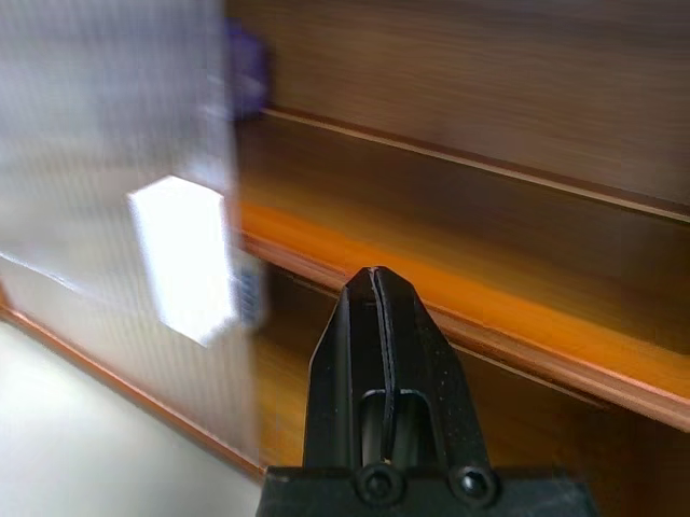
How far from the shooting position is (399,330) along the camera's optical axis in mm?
81

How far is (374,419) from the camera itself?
0.071m

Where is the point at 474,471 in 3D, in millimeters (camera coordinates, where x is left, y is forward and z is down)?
(-19, 60, 30)

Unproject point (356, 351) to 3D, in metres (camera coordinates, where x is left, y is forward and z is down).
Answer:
(-0.003, 0.076, 0.017)

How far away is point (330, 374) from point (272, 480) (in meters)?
0.021

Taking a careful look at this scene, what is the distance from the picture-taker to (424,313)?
0.086 m

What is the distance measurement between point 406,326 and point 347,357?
0.044 ft

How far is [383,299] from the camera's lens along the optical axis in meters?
0.089

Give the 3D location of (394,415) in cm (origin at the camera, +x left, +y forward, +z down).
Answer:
(-0.9, 7.0, 2.6)

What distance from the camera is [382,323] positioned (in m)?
0.082

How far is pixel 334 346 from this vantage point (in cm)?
8.0

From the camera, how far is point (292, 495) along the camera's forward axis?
60 mm

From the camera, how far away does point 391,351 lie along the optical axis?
0.250ft

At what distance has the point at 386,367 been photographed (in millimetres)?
73
